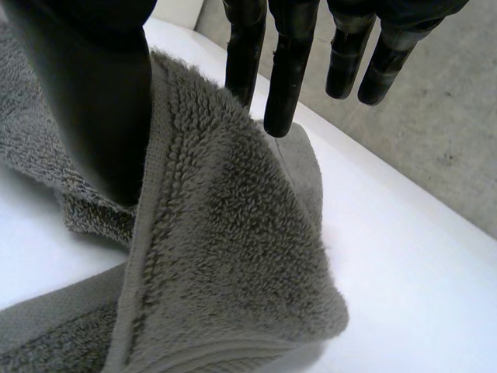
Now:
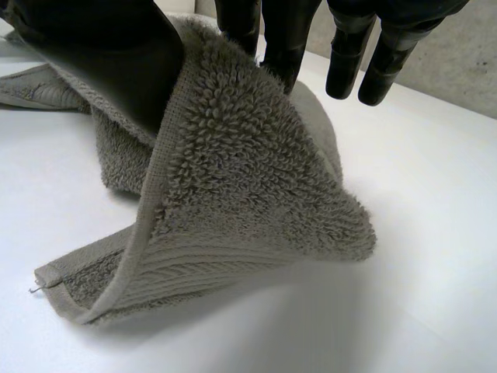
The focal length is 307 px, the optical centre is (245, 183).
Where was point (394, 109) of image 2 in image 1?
[369, 179]
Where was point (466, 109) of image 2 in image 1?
[428, 194]
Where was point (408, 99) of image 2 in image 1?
[382, 172]
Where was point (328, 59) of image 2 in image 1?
[314, 112]
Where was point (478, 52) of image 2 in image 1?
[447, 146]
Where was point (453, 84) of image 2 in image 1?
[421, 167]
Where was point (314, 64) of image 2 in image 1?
[301, 114]
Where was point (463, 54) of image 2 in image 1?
[435, 144]
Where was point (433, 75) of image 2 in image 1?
[406, 155]
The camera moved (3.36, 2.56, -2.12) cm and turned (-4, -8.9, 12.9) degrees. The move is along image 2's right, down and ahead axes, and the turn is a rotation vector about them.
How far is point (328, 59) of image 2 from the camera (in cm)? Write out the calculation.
In image 1: (314, 112)
Lens distortion: small
Without the rotation = (314, 112) rotated by (4, 8.9, -12.9) degrees = (346, 65)
Shift in x = 346 - 328 = 18 px
Pixels from centre = 346 - 245 = 101 px
Depth = (focal length × move right - pixels from centre × move ahead) / shift = (307 × 3.36 - 101 × (-2.12)) / 18 = (1031.52 - (-214.12)) / 18 = 1245.64 / 18 = 69.2 cm
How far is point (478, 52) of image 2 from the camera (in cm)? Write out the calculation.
In image 1: (447, 146)
Lens distortion: small
Without the rotation = (447, 146) rotated by (4, 8.9, -12.9) degrees = (509, 61)
Shift in x = 509 - 478 = 31 px
Pixels from centre = 509 - 245 = 264 px
Depth = (focal length × move right - pixels from centre × move ahead) / shift = (307 × 3.36 - 264 × (-2.12)) / 31 = (1031.52 - (-559.68)) / 31 = 1591.2 / 31 = 51.3 cm
